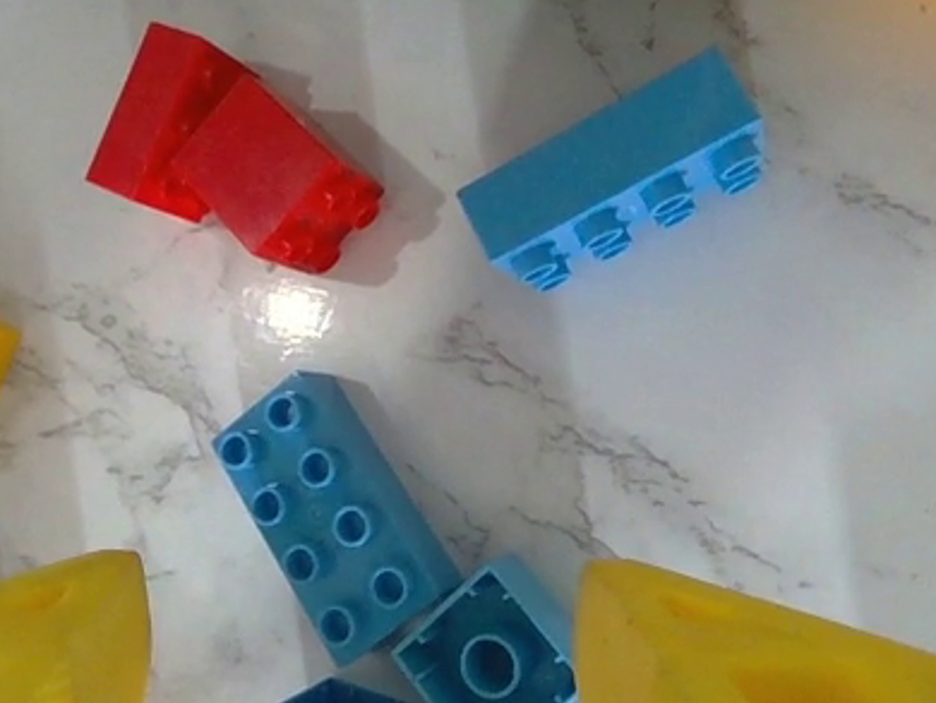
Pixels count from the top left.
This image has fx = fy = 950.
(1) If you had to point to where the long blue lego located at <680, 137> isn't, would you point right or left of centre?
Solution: left
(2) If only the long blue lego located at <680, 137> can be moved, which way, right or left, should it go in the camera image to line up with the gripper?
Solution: left
